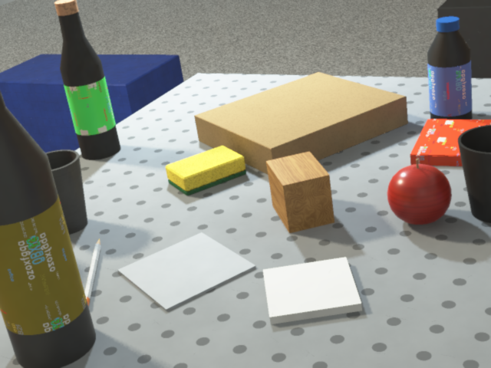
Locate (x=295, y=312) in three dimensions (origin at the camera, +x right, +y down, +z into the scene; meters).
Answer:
(0.046, 0.118, 0.726)

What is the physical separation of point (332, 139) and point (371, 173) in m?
0.09

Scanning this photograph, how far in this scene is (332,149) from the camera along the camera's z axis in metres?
1.06

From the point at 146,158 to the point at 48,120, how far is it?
6.406 ft

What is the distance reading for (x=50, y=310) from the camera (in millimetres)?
692

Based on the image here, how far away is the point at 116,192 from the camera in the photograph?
1.05m

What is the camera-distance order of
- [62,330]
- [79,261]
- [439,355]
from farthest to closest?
[79,261] → [62,330] → [439,355]

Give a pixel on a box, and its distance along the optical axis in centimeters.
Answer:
(302, 119), 107.9 centimeters

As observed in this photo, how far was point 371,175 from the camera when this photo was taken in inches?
38.79

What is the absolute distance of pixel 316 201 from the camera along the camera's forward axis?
87.3 cm

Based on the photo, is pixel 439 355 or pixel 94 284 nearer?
pixel 439 355

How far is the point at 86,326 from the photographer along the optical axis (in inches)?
28.63

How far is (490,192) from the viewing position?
0.82 metres

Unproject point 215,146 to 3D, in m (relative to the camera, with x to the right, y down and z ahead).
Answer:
(-0.044, -0.054, 1.138)

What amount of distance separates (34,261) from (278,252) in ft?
0.91

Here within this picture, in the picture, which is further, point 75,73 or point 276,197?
point 75,73

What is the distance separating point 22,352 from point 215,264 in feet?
0.72

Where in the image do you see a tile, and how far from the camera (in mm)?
(186,271), 834 mm

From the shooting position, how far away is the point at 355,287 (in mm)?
750
